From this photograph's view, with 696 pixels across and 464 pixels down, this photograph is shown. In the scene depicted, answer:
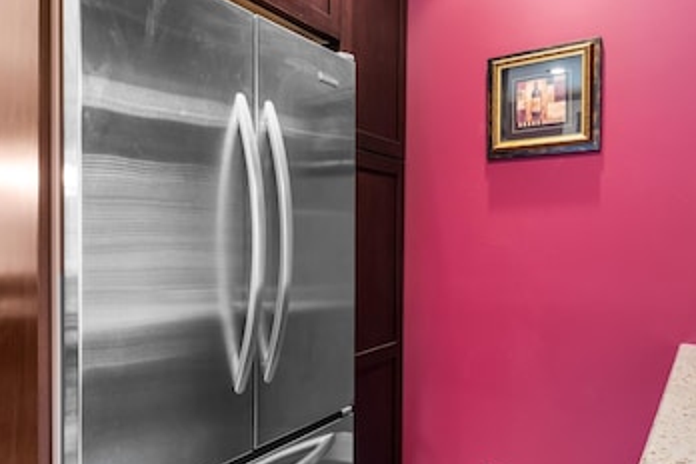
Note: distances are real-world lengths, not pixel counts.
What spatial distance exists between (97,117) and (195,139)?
0.70 ft

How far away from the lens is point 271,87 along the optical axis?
1.30 m

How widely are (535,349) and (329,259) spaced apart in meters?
0.81

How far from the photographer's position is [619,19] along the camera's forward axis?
1.79 meters

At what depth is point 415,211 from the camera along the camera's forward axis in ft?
7.00

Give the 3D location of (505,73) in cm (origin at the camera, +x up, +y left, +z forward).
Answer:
(52, -51, 194)

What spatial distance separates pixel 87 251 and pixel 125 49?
0.36 meters

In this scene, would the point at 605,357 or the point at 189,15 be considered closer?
the point at 189,15

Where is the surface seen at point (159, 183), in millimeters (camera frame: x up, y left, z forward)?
(89, 350, 1023)

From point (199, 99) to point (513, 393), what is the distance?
1.42 metres

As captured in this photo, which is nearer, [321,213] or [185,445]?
[185,445]

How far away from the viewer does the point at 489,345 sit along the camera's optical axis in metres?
1.97

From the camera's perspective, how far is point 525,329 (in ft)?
6.26

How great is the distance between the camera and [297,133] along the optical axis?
1.40 meters

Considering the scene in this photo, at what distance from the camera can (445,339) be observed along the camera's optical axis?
2.06 meters

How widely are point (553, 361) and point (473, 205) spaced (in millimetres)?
576

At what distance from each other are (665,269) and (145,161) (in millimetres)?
1483

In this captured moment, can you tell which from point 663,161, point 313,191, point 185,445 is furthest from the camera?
point 663,161

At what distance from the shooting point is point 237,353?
119cm

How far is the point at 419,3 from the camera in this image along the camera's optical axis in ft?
7.04

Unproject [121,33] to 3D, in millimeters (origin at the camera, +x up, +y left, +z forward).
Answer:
(340, 392, 964)

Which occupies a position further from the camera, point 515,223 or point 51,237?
point 515,223

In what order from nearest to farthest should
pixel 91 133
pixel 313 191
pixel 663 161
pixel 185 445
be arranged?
pixel 91 133 < pixel 185 445 < pixel 313 191 < pixel 663 161
